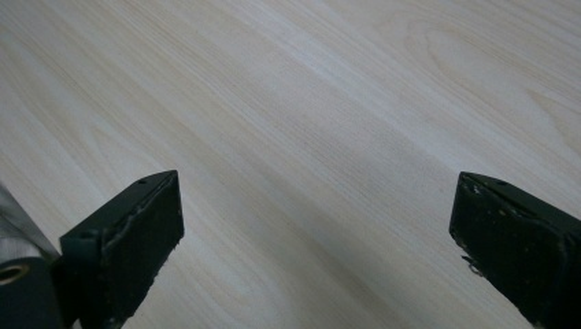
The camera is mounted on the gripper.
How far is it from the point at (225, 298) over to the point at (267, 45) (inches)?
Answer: About 6.3 inches.
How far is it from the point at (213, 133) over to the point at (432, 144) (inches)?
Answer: About 5.2 inches.
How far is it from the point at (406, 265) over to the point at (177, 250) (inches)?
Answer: About 5.0 inches.
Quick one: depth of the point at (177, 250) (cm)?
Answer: Around 17.0 centimeters.
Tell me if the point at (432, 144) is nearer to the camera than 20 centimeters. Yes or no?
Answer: Yes
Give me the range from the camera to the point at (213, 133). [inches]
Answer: Approximately 7.4 inches.
